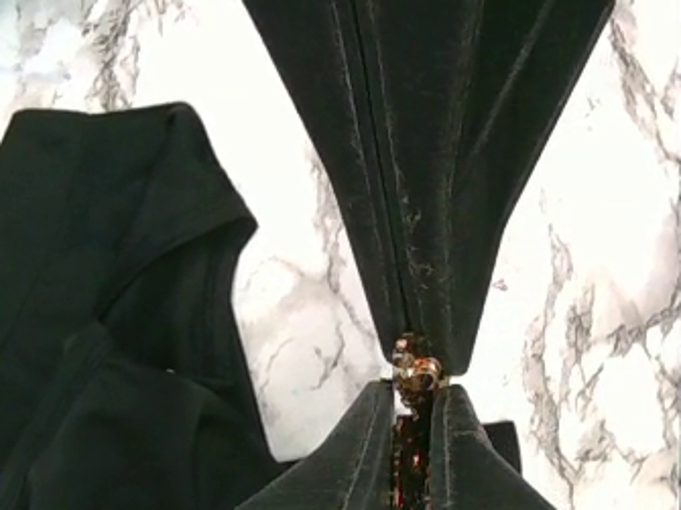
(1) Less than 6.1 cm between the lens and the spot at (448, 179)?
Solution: no
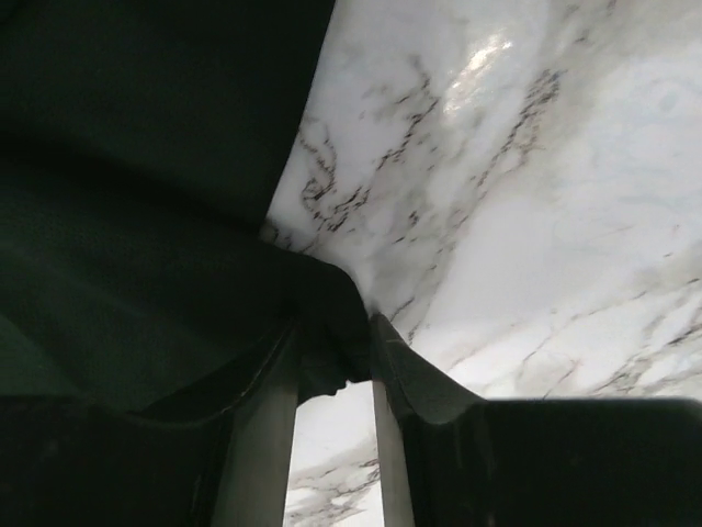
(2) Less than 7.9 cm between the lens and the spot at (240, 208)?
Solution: no
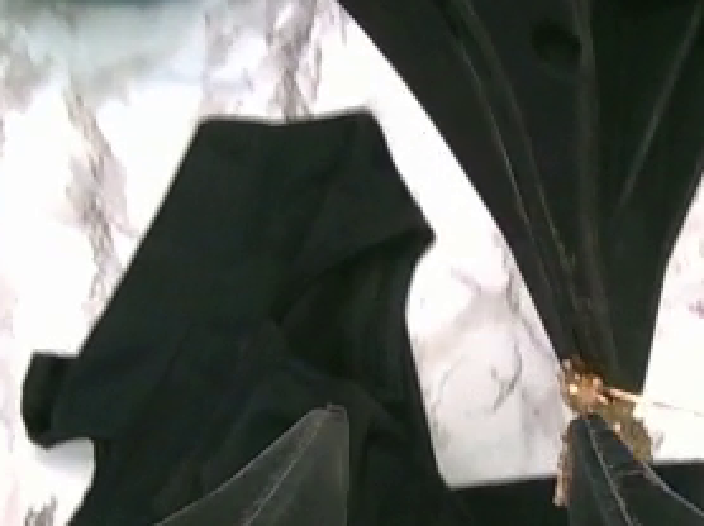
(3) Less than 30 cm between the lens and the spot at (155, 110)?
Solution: no
